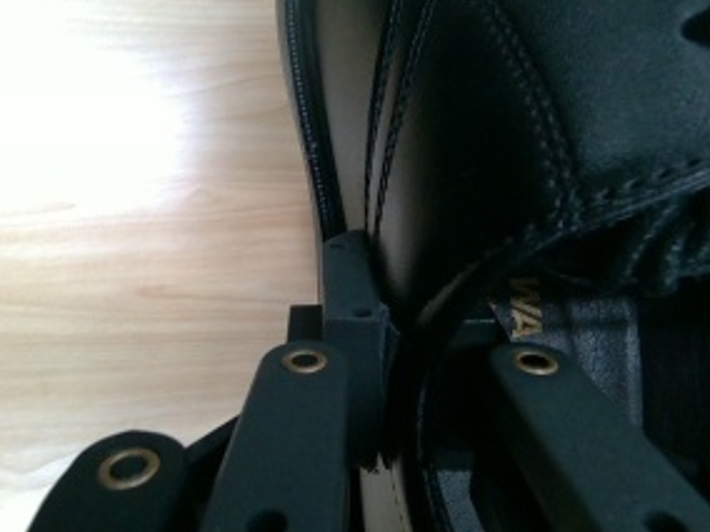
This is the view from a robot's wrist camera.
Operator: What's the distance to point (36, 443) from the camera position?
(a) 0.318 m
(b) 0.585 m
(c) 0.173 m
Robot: a
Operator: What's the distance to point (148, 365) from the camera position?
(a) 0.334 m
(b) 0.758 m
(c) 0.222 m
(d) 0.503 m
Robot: a
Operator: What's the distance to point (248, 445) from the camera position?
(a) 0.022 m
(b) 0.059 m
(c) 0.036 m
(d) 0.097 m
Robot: b
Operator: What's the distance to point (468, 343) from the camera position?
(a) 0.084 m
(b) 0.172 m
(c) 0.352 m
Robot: a
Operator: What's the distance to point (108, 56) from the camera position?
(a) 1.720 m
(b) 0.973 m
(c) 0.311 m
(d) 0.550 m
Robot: c
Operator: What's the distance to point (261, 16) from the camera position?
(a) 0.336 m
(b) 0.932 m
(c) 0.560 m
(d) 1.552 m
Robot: a
